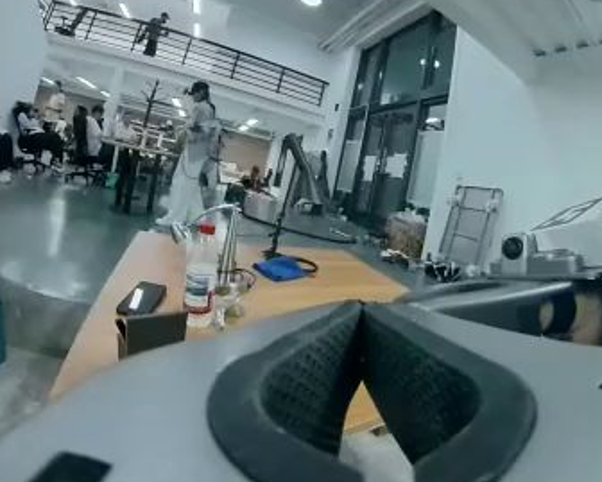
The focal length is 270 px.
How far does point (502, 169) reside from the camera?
2351 mm

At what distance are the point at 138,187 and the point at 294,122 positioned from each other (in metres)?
4.099

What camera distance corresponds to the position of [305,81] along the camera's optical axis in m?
6.114

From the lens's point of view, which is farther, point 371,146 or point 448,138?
point 371,146

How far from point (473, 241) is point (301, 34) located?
20.751 feet

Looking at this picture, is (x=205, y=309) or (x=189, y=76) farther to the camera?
(x=189, y=76)

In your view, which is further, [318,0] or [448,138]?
[318,0]

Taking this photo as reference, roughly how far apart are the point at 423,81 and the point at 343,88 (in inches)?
95.82

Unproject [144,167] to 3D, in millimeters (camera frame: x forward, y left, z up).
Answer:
(3527, 2201, 910)

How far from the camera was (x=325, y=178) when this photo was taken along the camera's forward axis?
6287 millimetres

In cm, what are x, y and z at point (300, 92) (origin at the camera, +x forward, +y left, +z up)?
(619.2, 13.5, 372.2)

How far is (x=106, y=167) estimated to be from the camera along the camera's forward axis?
4.016 m

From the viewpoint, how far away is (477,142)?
262.6 cm

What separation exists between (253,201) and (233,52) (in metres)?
3.616

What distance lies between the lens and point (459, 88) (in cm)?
278.8

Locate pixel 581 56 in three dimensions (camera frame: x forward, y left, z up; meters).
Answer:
(1.349, -2.742, 1.686)

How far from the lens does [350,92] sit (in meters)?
5.707

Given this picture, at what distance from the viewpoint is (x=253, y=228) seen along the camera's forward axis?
395.7 cm

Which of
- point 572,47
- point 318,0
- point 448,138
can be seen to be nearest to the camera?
point 572,47

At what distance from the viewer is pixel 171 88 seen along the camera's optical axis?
521.2 cm

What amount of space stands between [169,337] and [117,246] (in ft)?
7.349

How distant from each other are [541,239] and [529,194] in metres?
2.872

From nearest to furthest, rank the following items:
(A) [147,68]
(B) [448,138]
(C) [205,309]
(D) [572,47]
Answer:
(C) [205,309] → (D) [572,47] → (B) [448,138] → (A) [147,68]
